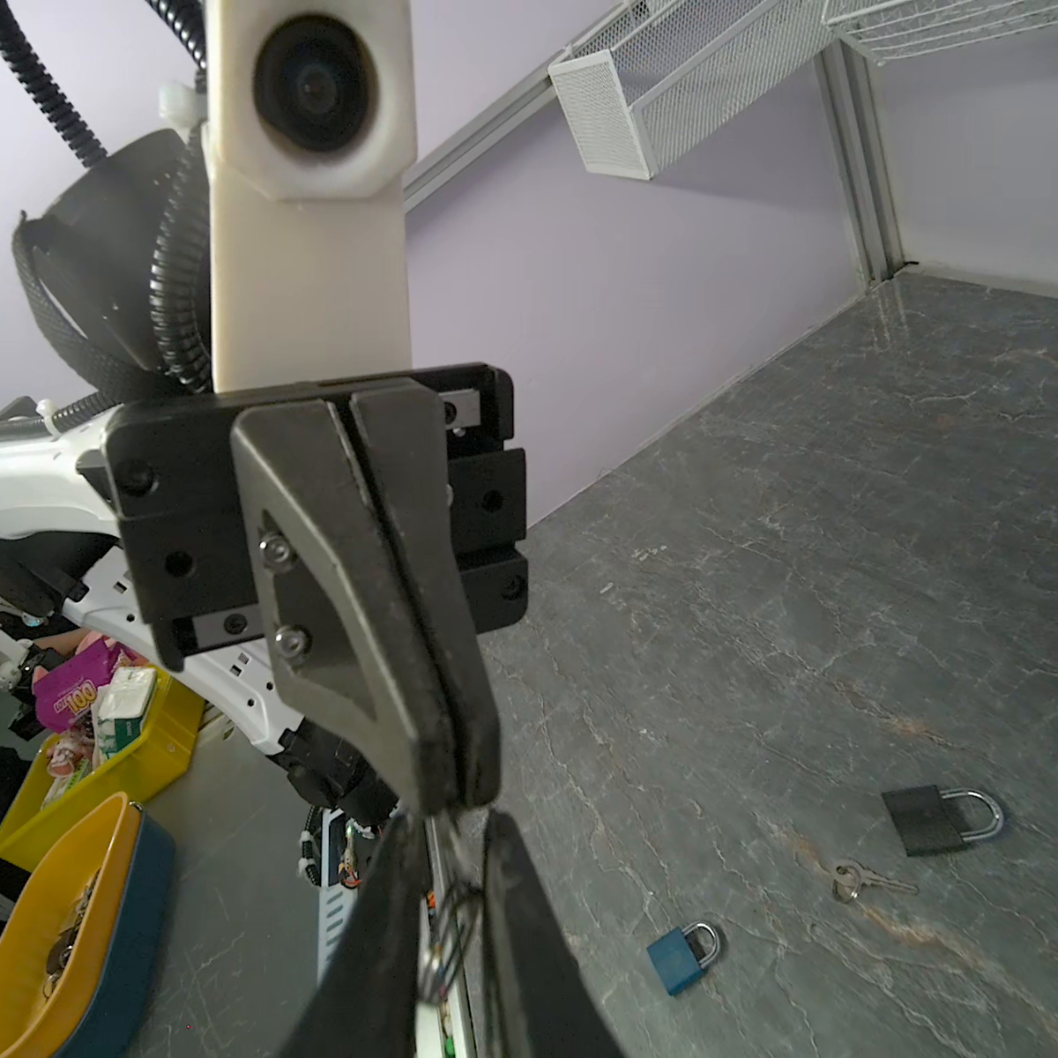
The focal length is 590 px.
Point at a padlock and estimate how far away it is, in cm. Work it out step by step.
Position in the image: (681, 960)
Edges: (657, 974), (718, 932)
Apparent span = sqrt((718 - 657)^2 + (974 - 932)^2) = 74 px
Actual span: about 4.4 cm
Depth = focal length * actual span / apparent span = 590 * 4.4 / 74 = 35.1 cm
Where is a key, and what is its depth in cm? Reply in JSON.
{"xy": [853, 875], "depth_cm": 34.1}
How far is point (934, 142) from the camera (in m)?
0.61
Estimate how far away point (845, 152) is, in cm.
68.0
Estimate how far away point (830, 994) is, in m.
0.32
